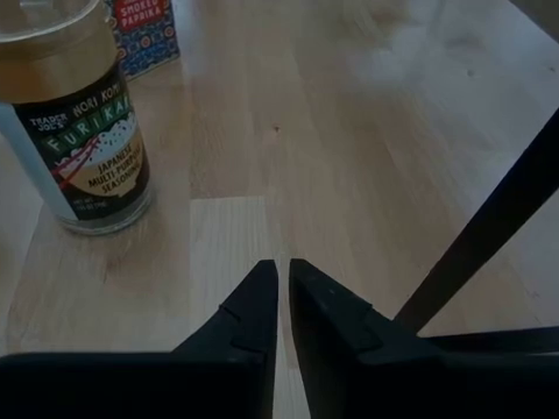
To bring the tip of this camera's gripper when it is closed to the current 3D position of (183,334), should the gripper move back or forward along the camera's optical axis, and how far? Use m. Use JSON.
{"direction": "forward", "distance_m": 0.066}

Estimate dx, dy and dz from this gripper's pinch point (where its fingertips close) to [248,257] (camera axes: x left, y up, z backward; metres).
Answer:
(0.018, -0.007, -0.095)

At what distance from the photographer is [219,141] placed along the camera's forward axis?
0.257 meters

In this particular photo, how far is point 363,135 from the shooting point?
27.3 cm

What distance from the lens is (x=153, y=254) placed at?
7.86 inches

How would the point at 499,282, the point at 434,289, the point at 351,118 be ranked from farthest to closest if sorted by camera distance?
1. the point at 351,118
2. the point at 499,282
3. the point at 434,289

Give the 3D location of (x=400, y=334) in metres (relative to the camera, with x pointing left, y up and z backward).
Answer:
(-0.020, -0.021, -0.066)

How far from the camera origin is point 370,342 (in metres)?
0.062

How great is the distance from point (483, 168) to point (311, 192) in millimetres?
120

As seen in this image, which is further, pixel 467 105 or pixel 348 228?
pixel 467 105

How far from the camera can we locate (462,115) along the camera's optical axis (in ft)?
0.974

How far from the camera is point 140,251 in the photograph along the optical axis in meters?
0.200

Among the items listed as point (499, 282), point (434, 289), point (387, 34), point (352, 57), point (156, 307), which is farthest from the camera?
point (387, 34)

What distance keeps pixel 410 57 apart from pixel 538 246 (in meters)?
0.195

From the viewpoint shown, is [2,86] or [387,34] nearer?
[2,86]

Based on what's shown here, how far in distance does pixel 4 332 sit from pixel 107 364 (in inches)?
7.10

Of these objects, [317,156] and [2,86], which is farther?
[317,156]

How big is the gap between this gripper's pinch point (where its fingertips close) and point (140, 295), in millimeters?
106

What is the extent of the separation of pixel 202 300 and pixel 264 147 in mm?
116

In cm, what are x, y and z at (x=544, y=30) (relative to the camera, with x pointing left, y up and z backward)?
(-25.6, 17.4, -39.1)

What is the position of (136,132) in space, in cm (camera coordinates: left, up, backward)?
(7.2, 3.9, -18.6)

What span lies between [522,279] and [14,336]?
0.259 metres

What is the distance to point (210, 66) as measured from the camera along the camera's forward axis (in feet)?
1.011

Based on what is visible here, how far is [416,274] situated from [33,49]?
200mm

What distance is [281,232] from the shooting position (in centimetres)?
21.7

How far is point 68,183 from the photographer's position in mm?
172

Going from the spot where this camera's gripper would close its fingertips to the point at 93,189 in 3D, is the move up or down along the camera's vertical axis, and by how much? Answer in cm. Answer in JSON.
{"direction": "up", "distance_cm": 2.9}
